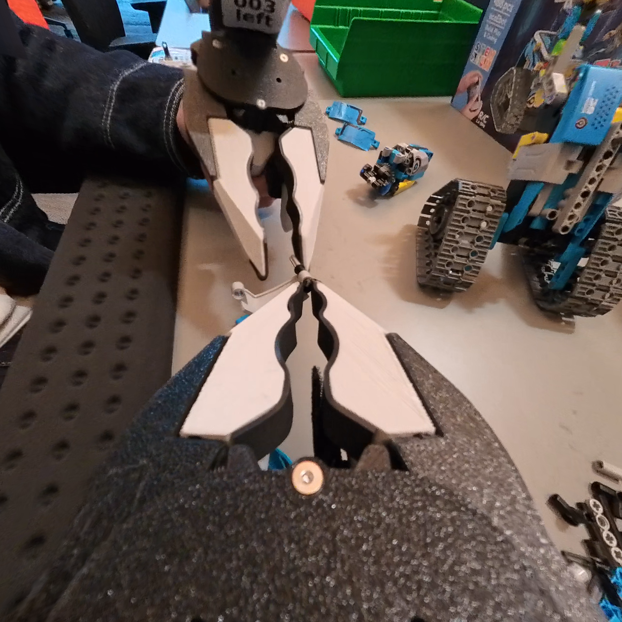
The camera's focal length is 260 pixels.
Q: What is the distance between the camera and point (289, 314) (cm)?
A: It's 10.6cm away.
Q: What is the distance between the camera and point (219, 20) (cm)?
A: It's 16.3cm away.
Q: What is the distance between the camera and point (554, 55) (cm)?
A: It's 18.8cm away.
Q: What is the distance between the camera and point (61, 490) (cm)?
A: It's 14.0cm away.
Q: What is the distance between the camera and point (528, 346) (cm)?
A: It's 23.3cm away.
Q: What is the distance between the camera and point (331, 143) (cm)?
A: It's 39.4cm away.
